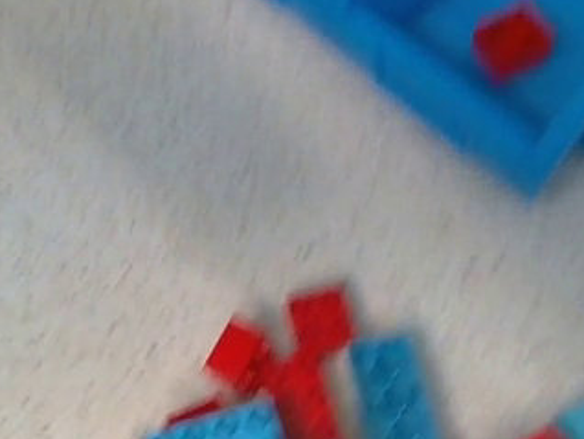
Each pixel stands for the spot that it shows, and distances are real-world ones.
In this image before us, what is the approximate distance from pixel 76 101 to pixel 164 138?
7.3 centimetres

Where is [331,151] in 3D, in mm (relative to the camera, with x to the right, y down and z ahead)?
(22, -40, 441)

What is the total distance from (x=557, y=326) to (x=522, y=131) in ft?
0.329

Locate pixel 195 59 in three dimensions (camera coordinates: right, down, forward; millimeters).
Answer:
(-65, -107, 482)

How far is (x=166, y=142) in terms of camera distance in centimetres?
45.5

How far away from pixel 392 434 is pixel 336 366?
5.0cm

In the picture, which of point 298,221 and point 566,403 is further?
point 298,221

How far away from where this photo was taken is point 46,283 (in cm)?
41.8

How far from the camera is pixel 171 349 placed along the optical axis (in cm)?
39.4

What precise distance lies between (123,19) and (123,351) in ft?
0.800

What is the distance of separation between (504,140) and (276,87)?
0.154 metres

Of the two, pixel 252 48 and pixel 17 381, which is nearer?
pixel 17 381

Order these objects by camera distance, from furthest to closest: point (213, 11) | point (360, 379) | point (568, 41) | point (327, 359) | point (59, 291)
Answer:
point (213, 11) → point (568, 41) → point (59, 291) → point (327, 359) → point (360, 379)

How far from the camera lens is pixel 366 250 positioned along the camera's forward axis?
0.411 metres

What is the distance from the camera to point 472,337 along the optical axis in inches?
15.14

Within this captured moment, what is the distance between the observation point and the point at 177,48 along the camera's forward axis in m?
0.487

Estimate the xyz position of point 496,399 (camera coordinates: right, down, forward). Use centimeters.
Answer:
(10.0, 8.9, 37.0)

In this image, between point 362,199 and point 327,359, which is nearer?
point 327,359

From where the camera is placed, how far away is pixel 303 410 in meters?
0.355

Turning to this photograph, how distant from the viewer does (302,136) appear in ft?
1.469

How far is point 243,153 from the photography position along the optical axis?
446 millimetres

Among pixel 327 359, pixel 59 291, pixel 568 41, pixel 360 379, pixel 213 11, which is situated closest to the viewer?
pixel 360 379

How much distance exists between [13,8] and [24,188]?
0.524 feet
